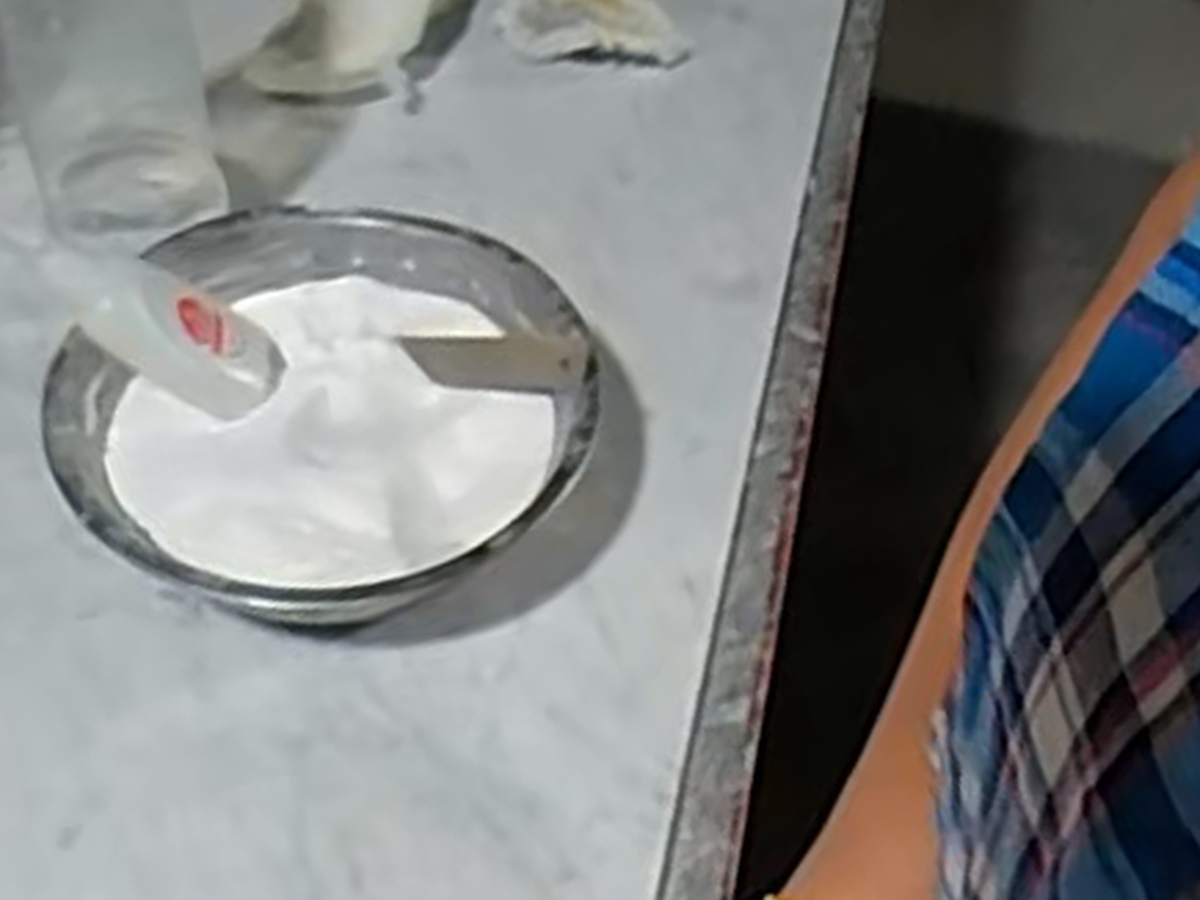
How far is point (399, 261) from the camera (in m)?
0.51
